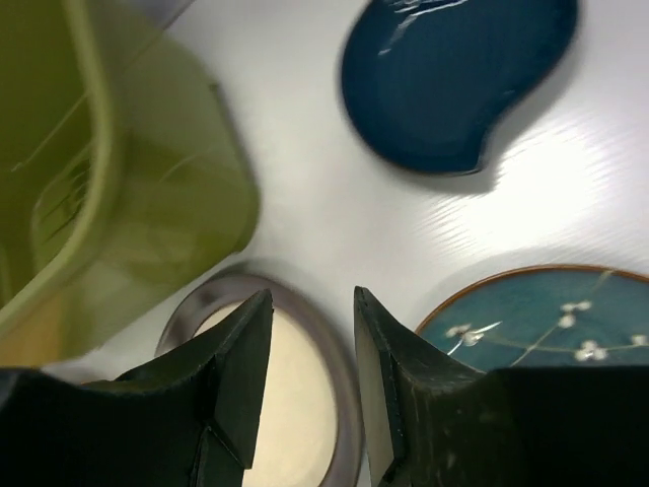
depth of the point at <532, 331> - 23.5 centimetres
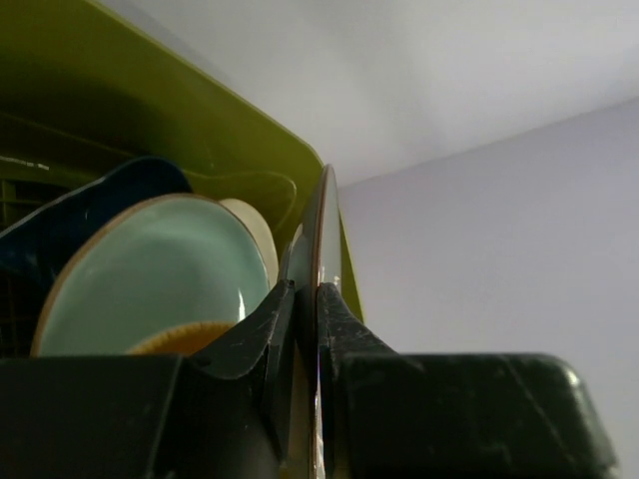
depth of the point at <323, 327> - 9.6 centimetres
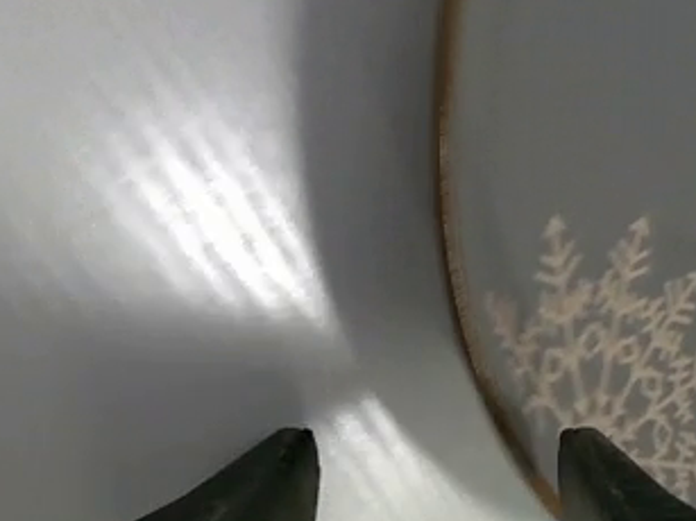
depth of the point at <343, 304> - 14.8 centimetres
